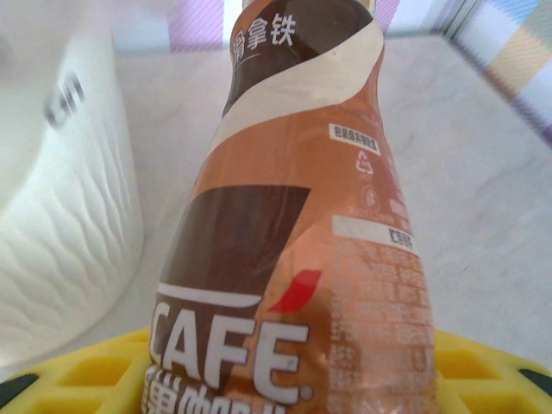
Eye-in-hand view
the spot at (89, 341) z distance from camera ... 298 mm
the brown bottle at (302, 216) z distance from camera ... 59 mm
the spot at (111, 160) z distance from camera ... 181 mm
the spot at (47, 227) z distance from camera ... 165 mm
